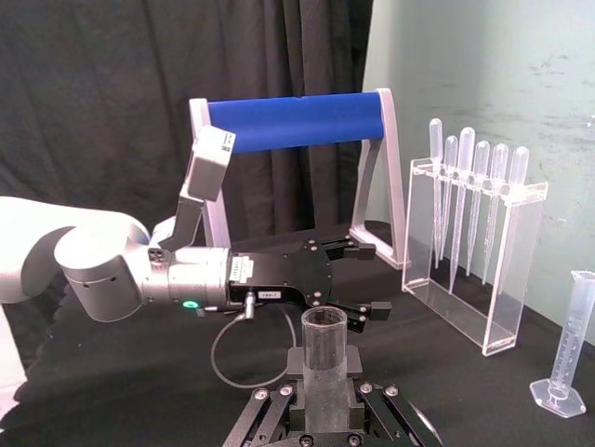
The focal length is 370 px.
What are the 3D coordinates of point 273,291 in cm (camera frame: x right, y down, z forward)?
(-2.5, 5.8, 33.8)

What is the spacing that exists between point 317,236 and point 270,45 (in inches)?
21.68

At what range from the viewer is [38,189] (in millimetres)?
1062

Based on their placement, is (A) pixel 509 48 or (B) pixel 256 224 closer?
(A) pixel 509 48

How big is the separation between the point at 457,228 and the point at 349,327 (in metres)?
0.214

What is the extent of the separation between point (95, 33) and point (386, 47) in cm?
84.8

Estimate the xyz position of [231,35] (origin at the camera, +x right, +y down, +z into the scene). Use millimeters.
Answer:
(-194, -538, 1011)

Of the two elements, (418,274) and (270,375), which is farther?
(418,274)

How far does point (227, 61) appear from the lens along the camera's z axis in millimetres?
1039

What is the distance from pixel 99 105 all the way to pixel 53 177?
0.832ft

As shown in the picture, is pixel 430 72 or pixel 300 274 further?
pixel 430 72

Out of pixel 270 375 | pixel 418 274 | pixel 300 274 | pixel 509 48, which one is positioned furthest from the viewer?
pixel 509 48

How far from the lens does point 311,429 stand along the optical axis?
0.470ft

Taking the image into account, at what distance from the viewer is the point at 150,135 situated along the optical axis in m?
1.064

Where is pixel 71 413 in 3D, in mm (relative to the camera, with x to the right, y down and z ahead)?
(-228, 183, 359)

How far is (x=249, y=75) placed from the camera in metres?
1.027

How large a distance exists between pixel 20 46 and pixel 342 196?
0.920m

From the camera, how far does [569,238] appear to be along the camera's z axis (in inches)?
27.19

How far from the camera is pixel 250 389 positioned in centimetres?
37.4

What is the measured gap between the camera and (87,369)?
16.37 inches

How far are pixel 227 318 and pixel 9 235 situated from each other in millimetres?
268

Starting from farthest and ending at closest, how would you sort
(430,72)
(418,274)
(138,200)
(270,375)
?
(138,200)
(430,72)
(418,274)
(270,375)

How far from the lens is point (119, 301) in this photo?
0.321 m
